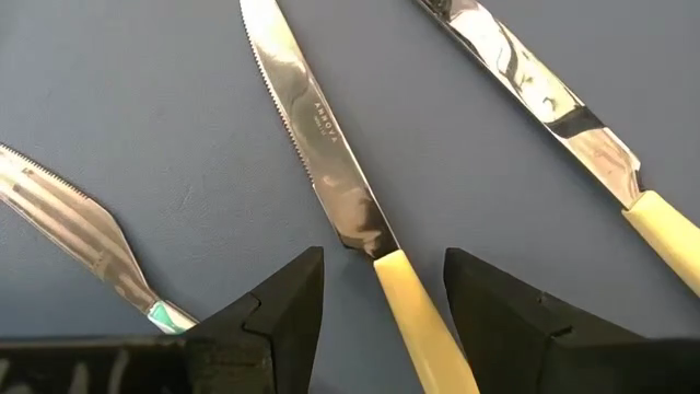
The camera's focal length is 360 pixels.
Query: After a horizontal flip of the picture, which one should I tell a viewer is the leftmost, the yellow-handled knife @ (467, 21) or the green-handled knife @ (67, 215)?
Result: the yellow-handled knife
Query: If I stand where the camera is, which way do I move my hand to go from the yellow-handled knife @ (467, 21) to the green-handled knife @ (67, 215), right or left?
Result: left
